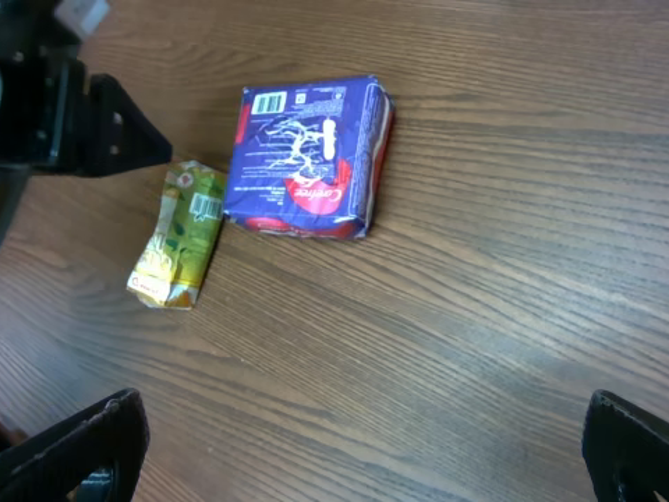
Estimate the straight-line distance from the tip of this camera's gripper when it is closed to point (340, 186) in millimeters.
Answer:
254

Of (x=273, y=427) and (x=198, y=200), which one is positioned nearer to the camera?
(x=273, y=427)

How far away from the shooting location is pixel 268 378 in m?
0.40

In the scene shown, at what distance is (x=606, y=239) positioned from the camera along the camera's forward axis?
30.0 cm

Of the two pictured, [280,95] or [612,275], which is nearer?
[612,275]

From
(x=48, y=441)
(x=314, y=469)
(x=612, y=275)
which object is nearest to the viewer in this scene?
(x=48, y=441)

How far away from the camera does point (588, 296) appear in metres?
0.30

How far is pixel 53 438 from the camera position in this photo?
73 millimetres

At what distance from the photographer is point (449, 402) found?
32.5 cm

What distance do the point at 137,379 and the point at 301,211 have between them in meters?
0.26

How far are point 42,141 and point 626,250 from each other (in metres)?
0.37

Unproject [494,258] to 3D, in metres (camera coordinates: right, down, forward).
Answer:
(0.119, 0.006, 0.331)

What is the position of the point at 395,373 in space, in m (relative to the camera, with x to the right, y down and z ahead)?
(0.047, 0.094, 0.347)

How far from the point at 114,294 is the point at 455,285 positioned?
14.20 inches

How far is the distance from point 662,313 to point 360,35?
1.115ft

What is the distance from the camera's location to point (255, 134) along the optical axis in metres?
0.38

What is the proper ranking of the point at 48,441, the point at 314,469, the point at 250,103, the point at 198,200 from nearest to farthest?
1. the point at 48,441
2. the point at 314,469
3. the point at 250,103
4. the point at 198,200

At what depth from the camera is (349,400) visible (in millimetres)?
359

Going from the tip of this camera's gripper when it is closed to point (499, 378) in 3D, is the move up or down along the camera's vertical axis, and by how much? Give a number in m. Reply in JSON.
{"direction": "down", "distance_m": 0.056}

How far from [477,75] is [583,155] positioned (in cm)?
10.9

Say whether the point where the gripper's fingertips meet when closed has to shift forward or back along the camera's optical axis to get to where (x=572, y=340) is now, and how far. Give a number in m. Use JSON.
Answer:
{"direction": "forward", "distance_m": 0.203}

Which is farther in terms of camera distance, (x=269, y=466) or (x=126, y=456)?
(x=269, y=466)

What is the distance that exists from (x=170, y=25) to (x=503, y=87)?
1.325 feet

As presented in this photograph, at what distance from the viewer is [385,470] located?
336 mm

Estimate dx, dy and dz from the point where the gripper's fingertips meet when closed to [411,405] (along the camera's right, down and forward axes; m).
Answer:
(0.053, 0.081, 0.242)

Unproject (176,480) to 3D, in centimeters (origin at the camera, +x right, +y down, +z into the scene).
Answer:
(-14.2, 20.7, 41.5)

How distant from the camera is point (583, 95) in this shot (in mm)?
325
